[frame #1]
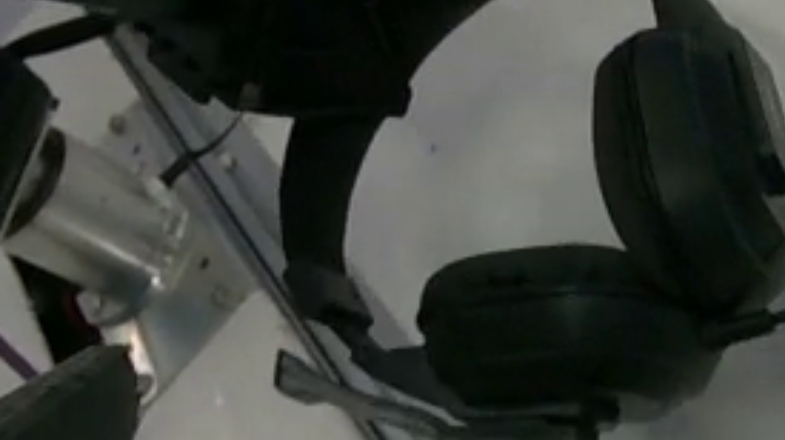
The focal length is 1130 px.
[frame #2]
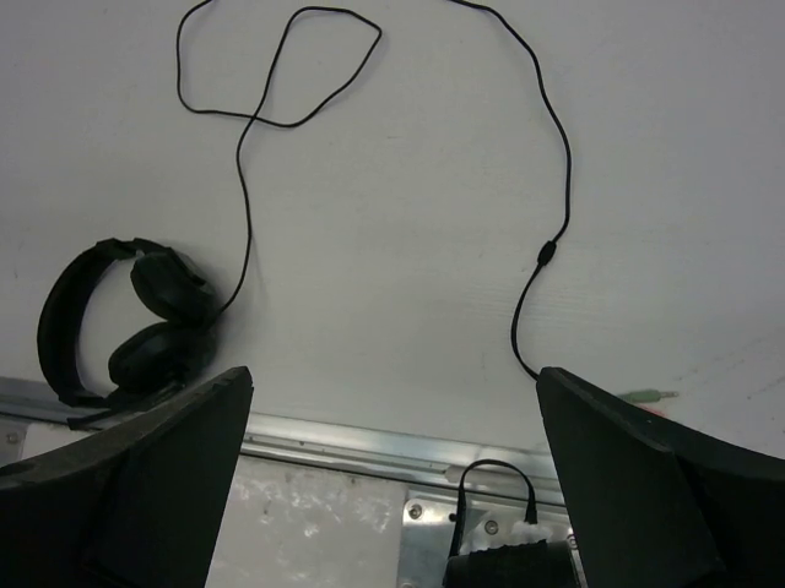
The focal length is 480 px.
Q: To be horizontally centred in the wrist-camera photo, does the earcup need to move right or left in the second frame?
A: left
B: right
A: B: right
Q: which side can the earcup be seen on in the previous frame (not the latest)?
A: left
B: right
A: B: right
